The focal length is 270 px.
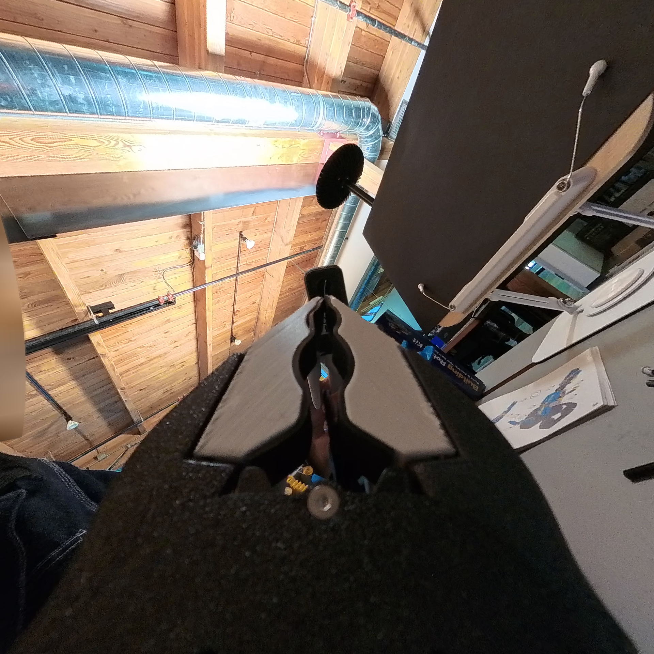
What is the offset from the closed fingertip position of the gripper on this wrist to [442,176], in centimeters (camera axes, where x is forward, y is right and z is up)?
(25.0, 17.0, 20.5)

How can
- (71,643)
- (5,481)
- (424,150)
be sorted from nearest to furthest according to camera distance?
(71,643) < (5,481) < (424,150)

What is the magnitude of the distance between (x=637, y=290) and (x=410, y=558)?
1.435 ft

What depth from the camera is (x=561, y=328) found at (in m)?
0.413

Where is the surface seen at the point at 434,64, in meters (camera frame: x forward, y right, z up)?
(0.376, 0.147, 0.359)

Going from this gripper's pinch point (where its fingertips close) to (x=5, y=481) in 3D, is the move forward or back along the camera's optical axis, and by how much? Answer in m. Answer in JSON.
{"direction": "forward", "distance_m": 0.102}

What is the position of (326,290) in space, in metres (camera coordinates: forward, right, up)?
(0.315, 0.000, 0.042)

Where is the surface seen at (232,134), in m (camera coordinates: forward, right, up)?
(2.114, -0.726, 1.487)

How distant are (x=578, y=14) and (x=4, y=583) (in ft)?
2.083

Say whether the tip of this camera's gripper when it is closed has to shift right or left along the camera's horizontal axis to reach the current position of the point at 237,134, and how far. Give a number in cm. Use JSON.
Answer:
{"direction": "left", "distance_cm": 69.9}

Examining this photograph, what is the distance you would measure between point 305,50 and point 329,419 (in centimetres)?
361.4

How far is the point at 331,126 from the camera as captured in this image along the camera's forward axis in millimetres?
2412

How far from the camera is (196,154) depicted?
2016 millimetres

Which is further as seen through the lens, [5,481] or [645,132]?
[5,481]

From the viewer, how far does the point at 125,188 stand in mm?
1675

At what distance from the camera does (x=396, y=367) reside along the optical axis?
89 millimetres

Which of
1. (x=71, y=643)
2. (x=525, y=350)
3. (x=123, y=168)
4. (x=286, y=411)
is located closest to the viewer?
(x=71, y=643)

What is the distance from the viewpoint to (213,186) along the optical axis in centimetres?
218.7

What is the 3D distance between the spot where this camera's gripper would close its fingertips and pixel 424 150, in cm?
40.2

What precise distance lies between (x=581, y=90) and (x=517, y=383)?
329 mm

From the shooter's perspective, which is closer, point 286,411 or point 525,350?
point 286,411

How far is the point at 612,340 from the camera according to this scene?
27.7 cm

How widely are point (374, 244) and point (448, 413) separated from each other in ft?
1.860

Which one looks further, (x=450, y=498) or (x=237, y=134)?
(x=237, y=134)

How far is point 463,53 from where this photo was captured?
0.336 meters

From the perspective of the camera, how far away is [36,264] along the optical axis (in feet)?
7.481

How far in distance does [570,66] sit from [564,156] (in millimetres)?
74
